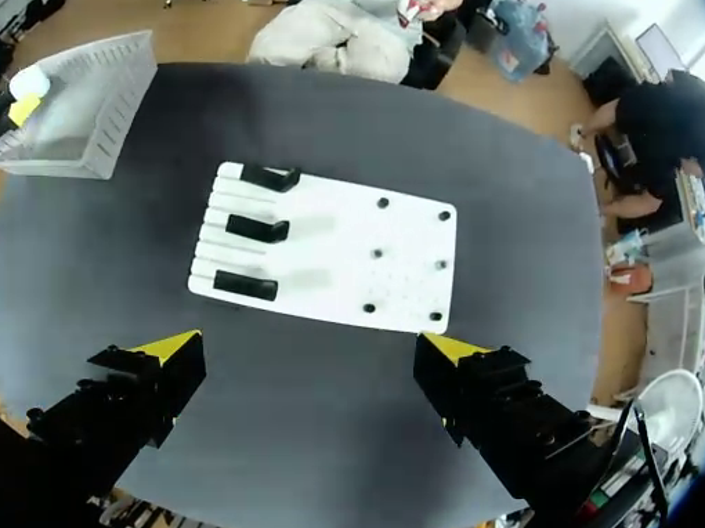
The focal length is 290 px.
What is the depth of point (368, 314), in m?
0.307
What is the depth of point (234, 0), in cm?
146.4
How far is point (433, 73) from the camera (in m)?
0.778
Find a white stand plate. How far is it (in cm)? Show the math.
Location: (361, 259)
Opposite edges: (315, 318), (341, 181)
Span in pixels = sqrt((341 - 315)^2 + (318 - 181)^2) = 139 px
True span ≈ 15.9 cm
Distance = focal length * true span / span in pixels = 290 * 15.9 / 139 = 33.2 cm
